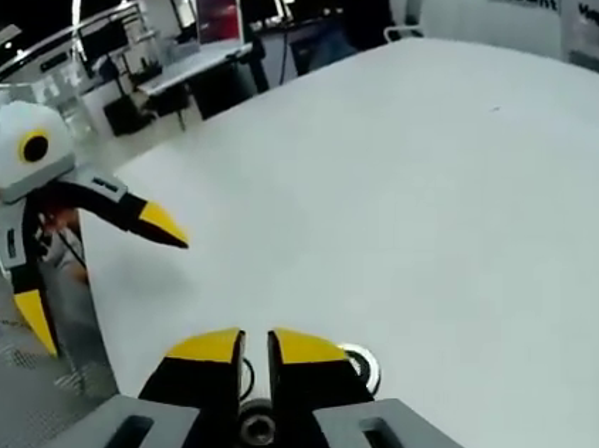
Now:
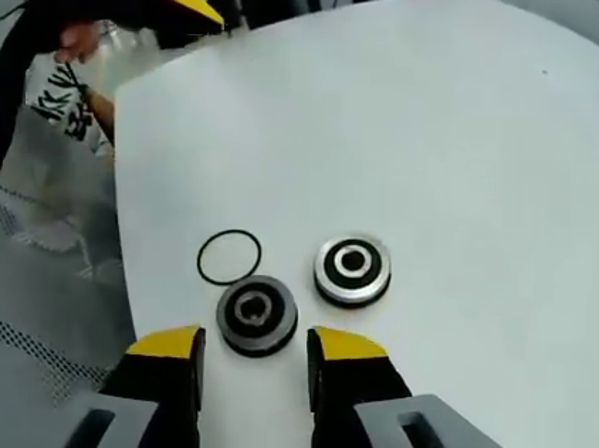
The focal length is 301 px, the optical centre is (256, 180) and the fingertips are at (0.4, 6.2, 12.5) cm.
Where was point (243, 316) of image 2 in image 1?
[250, 438]
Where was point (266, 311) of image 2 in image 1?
[270, 431]
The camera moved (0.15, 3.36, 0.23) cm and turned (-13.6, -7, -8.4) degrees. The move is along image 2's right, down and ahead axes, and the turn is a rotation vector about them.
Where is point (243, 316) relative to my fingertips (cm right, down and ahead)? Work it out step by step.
In image 1: (250, 438)
Lens distortion: too large to triangulate
Depth ≈ 14.1 cm
Right of the camera ≈ -0.7 cm
Down from the camera ≈ 6.9 cm
From the fingertips = (right, down, depth) − fingertips = (-0.7, 6.9, 14.1) − (0.4, 6.2, 12.5) = (-1.1, 0.7, 1.6) cm
Between the fingers? no
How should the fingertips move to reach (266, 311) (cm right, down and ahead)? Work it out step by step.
In image 1: (270, 431)
Lens distortion: too large to triangulate
Depth ≈ 14.0 cm
Right of the camera ≈ 0.5 cm
Down from the camera ≈ 6.5 cm
From the fingertips = (right, down, depth) − fingertips = (0.5, 6.5, 14.0) − (0.4, 6.2, 12.5) = (0.1, 0.3, 1.5) cm
Between the fingers? maybe
